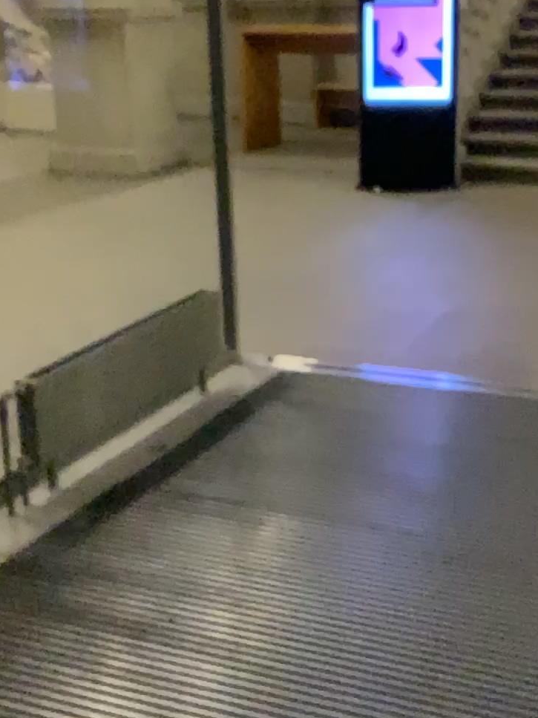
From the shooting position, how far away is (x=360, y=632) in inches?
117

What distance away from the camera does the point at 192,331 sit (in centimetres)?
468

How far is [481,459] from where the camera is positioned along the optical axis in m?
3.96

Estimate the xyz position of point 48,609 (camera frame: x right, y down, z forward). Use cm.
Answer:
(-57, 65, 315)

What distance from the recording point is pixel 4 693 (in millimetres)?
2786

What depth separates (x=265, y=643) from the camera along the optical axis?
2952mm

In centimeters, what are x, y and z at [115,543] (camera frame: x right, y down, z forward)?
(-44, 53, 351)

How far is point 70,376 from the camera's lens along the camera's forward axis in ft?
13.1

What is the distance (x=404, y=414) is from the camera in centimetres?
435

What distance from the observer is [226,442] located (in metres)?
4.18

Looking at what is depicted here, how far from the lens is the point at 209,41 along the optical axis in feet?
15.7
